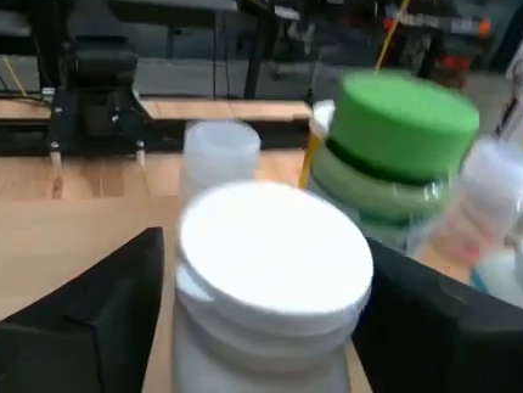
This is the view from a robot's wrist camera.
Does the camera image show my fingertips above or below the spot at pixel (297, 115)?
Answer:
Below
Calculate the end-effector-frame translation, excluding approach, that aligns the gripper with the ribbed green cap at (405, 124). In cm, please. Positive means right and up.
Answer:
[4.5, 2.9]
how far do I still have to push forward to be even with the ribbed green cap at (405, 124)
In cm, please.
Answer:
1.5
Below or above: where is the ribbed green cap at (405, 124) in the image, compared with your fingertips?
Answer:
Above
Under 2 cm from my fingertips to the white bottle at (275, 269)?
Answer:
No
